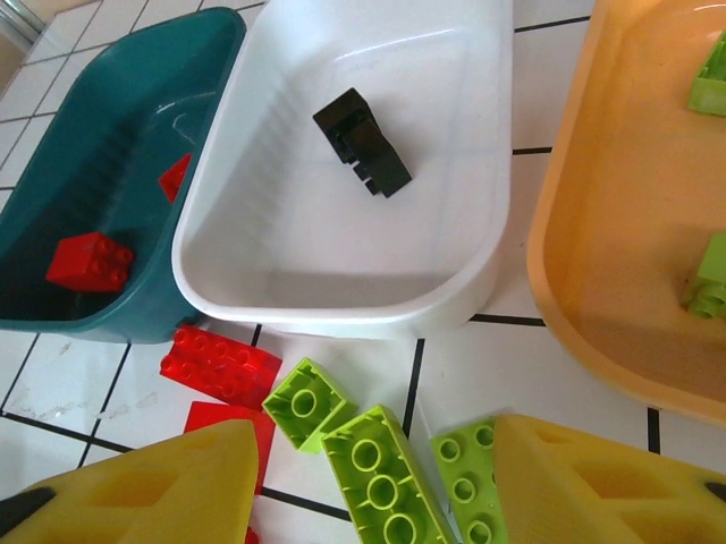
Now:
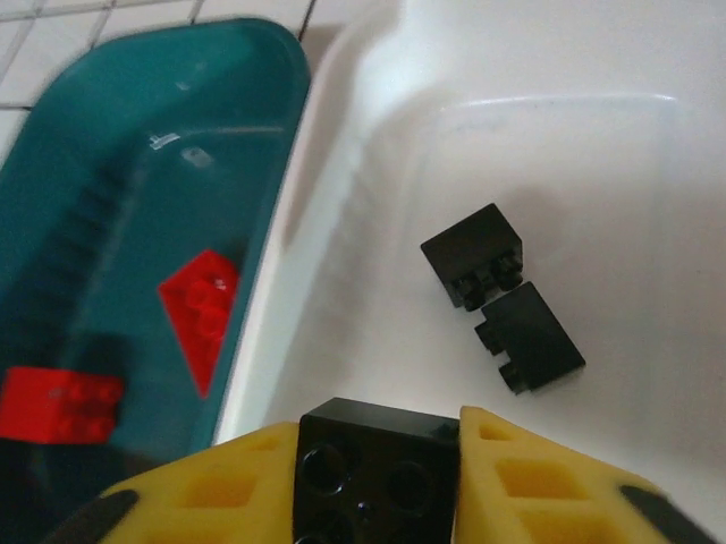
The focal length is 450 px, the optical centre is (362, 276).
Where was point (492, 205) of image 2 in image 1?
[353, 89]
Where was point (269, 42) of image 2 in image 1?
[225, 20]
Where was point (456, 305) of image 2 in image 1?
[343, 160]
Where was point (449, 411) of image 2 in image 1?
[338, 219]
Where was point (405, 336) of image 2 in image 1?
[313, 185]
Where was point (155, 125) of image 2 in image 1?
[157, 96]
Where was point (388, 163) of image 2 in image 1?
[305, 92]
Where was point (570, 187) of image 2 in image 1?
[412, 89]
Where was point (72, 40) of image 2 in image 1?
hidden
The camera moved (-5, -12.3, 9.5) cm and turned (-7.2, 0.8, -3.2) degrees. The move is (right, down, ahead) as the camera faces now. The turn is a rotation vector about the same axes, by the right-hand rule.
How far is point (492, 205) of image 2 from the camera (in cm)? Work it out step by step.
In image 1: (353, 89)
Lens distortion: small
With the camera's turn undone = (353, 89) rotated by (7.2, -0.8, 3.2) degrees = (359, 18)
Disparity in y = 18 − 205 = -187 px
Pixels from centre = 18 − 276 = -258 px
Depth = (focal length × move down − pixels from centre × move ahead) / disparity = (450 × (-12.3) − (-258) × 9.5) / (-187) = (-5535 − (-2451)) / (-187) = -3084 / (-187) = 16.5 cm
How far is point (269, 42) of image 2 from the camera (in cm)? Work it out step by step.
In image 1: (225, 20)
Lens distortion: small
With the camera's turn undone = (225, 20) rotated by (7.2, -0.8, 3.2) degrees = (223, -71)
Disparity in y = -71 − 42 = -113 px
Pixels from centre = -71 − 276 = -347 px
Depth = (focal length × move down − pixels from centre × move ahead) / disparity = (450 × (-12.3) − (-347) × 9.5) / (-113) = (-5535 − (-3296.5)) / (-113) = -2238.5 / (-113) = 19.8 cm
